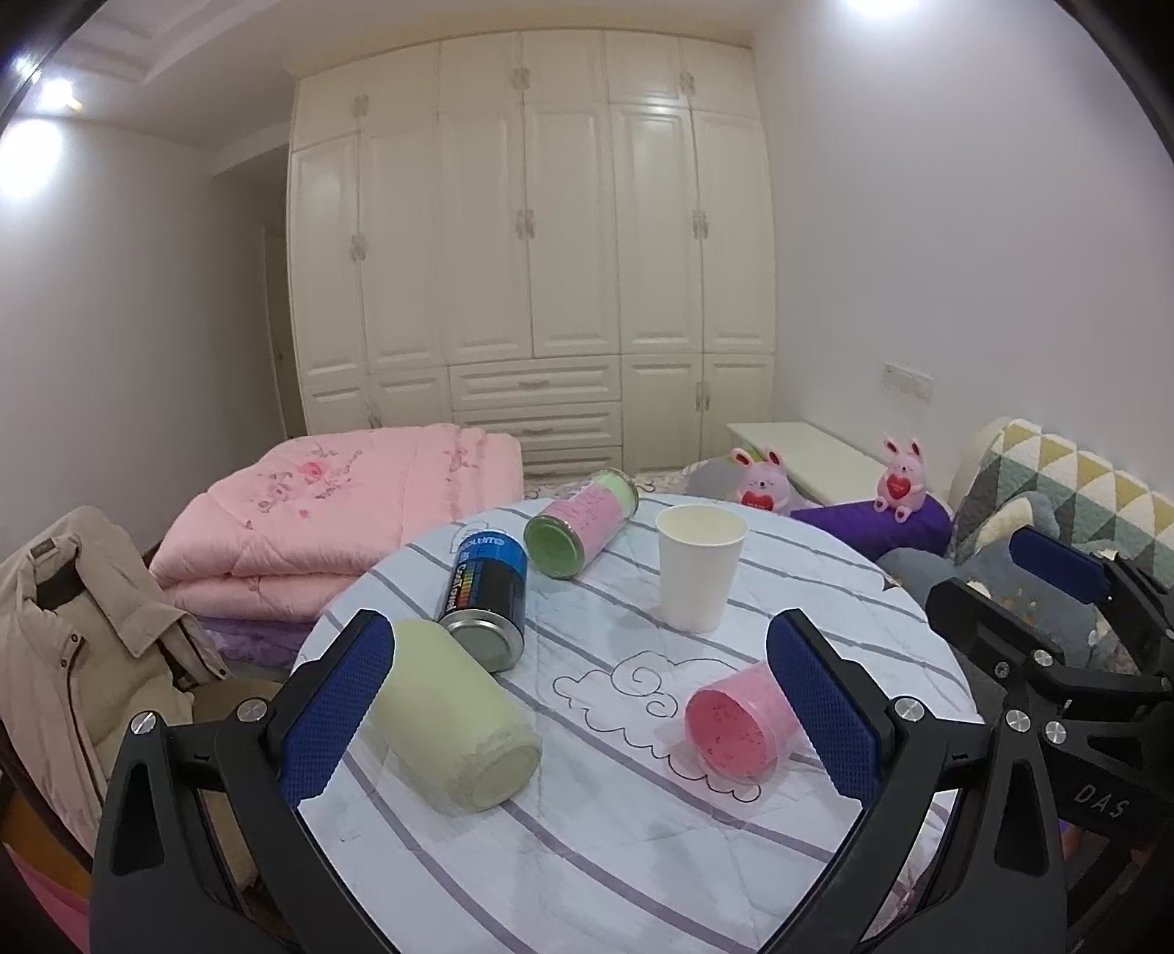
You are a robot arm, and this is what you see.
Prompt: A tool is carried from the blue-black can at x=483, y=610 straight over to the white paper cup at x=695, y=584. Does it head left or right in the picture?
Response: right

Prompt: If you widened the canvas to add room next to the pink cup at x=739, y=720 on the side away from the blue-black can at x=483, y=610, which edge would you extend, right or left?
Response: right

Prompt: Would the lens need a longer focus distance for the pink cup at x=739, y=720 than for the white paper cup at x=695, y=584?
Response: no

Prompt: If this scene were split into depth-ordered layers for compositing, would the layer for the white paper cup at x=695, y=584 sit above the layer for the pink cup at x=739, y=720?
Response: no

